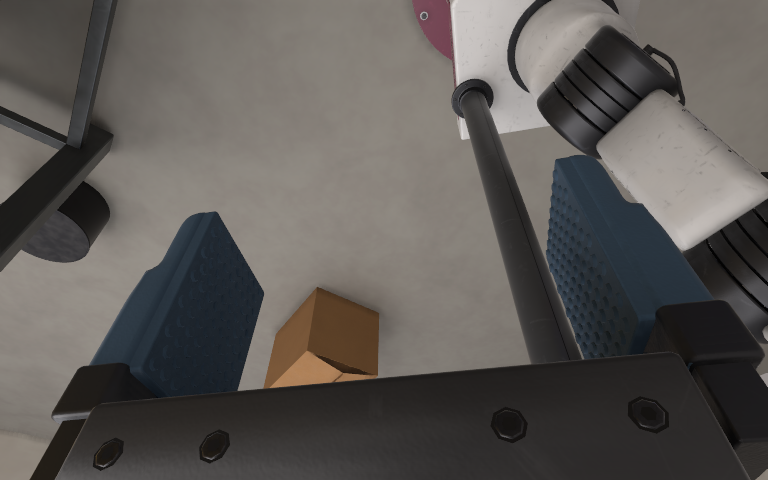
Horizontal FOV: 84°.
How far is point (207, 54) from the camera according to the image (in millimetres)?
1550

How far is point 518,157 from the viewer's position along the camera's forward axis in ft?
6.00

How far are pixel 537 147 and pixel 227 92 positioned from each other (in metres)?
1.26

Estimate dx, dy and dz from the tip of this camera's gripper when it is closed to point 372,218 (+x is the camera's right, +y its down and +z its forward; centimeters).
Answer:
(-5.7, -10.2, 193.8)

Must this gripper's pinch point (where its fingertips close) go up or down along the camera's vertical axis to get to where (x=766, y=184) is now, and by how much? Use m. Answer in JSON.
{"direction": "up", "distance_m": 0.060}

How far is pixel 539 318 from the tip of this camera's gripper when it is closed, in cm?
39.3

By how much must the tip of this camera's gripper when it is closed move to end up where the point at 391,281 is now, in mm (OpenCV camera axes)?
(40, 231, 2246)

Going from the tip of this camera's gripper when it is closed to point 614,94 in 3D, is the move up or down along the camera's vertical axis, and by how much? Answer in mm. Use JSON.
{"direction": "up", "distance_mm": 206}

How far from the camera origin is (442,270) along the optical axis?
231.3cm

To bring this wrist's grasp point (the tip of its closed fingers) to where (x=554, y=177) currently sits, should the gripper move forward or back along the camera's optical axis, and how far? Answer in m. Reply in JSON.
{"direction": "back", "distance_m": 0.019}

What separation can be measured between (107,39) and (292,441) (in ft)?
5.63

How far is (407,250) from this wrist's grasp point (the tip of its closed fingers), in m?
2.09

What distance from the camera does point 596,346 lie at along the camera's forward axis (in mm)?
99

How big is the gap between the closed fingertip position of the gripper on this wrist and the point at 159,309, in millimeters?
65

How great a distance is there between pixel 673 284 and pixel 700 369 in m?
0.02

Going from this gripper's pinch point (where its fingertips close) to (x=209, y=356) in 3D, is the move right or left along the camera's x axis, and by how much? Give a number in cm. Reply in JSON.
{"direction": "left", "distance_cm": 4.7}

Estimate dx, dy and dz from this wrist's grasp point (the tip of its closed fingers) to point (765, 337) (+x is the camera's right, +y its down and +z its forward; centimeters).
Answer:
(41.1, 10.7, 33.2)

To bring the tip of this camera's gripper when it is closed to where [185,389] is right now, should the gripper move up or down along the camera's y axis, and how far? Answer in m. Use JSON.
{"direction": "down", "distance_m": 0.036}

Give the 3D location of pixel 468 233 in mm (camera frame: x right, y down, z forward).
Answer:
(419, -32, 2129)

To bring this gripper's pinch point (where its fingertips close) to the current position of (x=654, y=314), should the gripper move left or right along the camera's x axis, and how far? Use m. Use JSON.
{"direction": "right", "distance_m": 0.045}
